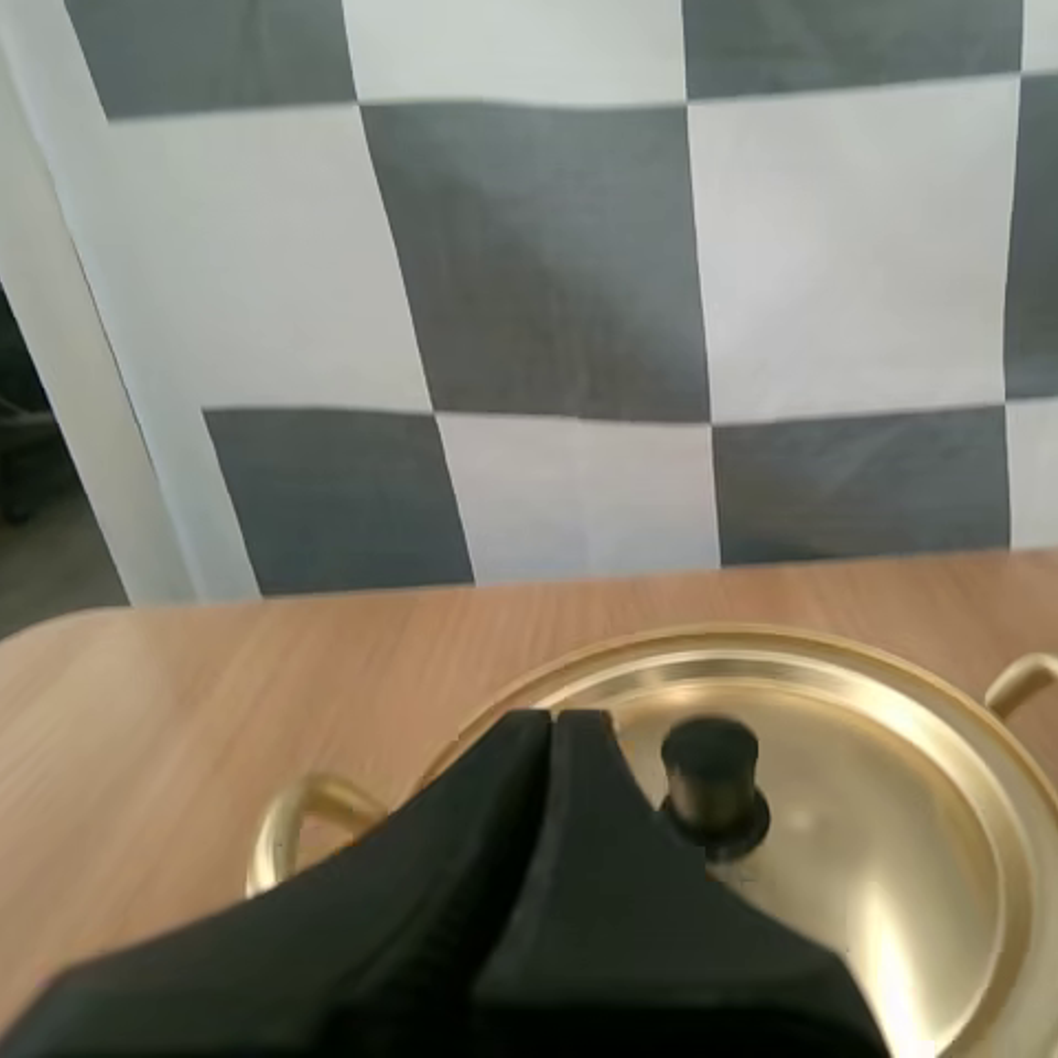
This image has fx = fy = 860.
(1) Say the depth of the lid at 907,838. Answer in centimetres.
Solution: The lid at 907,838 sits about 21.3 cm away.
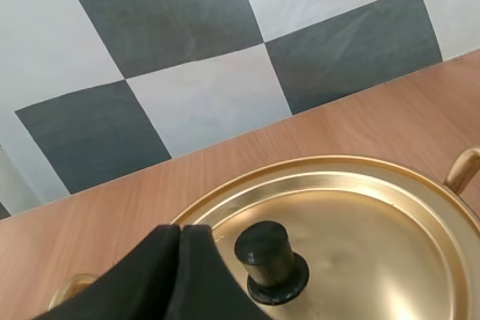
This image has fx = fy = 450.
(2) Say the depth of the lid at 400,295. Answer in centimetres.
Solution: The lid at 400,295 sits about 17.6 cm away.
